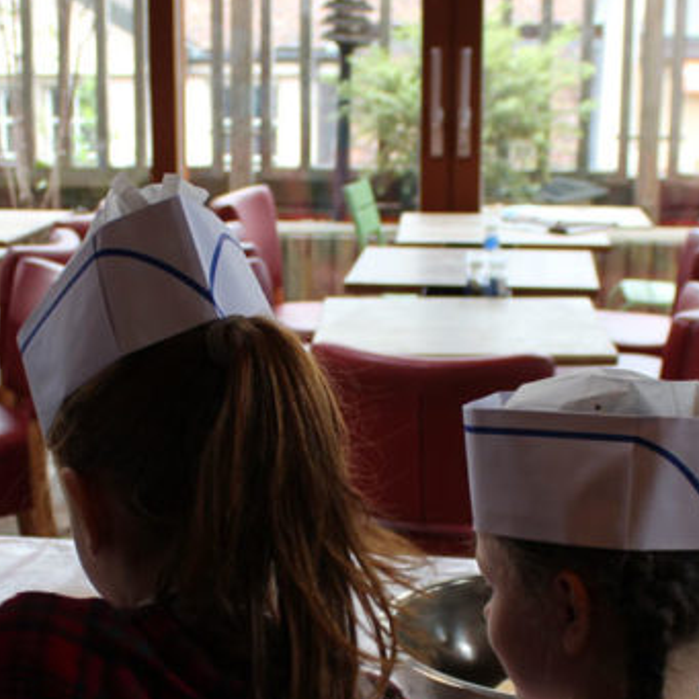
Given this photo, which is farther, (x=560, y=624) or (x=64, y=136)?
(x=64, y=136)

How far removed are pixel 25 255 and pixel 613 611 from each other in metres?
2.74

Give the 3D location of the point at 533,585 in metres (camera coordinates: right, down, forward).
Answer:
(0.13, 0.17, 1.05)

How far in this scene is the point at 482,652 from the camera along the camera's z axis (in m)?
1.35

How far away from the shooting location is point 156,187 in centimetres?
107

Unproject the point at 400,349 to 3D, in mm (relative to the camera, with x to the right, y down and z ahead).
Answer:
(104, 1, 3034)

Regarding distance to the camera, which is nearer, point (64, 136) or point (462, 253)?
point (462, 253)

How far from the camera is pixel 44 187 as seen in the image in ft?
19.2

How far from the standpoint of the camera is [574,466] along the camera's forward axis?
1024mm

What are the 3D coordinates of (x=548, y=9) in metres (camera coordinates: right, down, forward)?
(0.72, -1.23, 5.55)

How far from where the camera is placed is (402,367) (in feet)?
7.52

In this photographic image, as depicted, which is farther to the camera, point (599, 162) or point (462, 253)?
point (599, 162)

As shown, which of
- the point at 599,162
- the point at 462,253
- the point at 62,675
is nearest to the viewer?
the point at 62,675

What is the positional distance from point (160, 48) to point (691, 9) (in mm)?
1928

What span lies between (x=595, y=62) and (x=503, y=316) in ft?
8.06

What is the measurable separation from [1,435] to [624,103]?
3028 mm

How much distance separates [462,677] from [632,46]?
456 cm

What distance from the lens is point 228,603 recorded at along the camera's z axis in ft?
2.94

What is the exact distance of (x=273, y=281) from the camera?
15.4 feet

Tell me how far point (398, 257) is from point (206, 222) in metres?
3.36

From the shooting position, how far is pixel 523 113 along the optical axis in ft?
18.4

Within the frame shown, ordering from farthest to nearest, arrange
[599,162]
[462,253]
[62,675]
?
[599,162] > [462,253] > [62,675]

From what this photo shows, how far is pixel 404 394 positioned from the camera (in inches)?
90.7
